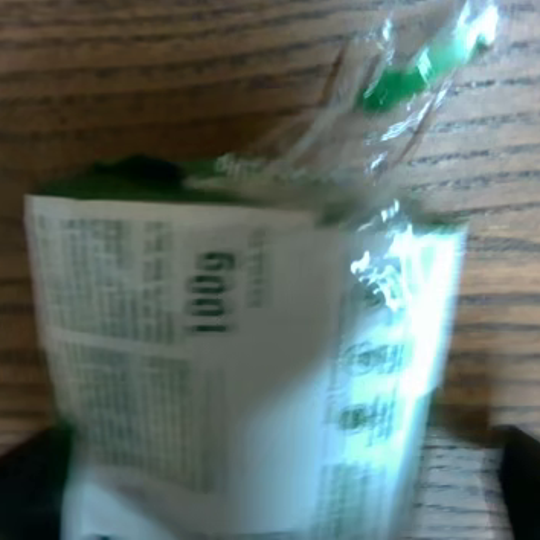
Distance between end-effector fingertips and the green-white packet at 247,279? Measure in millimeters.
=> 47 mm
